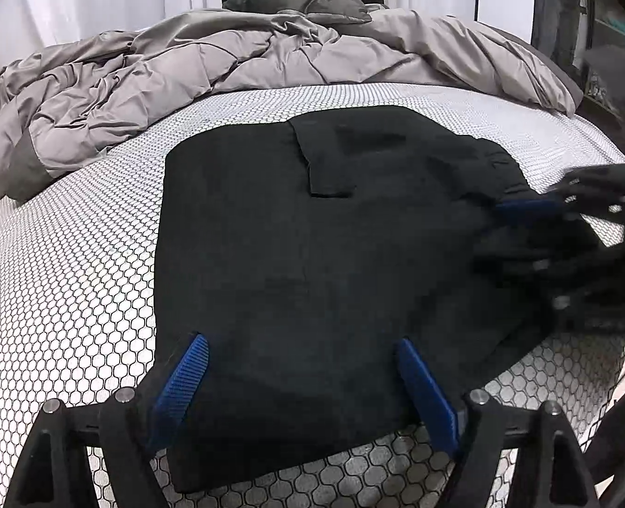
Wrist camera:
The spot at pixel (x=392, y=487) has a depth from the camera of 3.6 inches.
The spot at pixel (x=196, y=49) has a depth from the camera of 18.4 inches.
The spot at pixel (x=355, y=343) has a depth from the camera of 5.9 inches.
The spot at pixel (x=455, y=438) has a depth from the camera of 2.4 inches.
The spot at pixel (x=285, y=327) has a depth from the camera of 6.1 inches.
